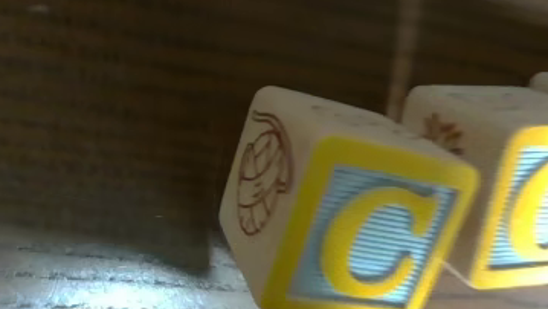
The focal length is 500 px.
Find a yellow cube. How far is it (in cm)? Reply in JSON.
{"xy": [344, 208], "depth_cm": 7.3}
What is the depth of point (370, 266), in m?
0.078
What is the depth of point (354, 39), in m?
0.095
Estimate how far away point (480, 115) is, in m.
0.083
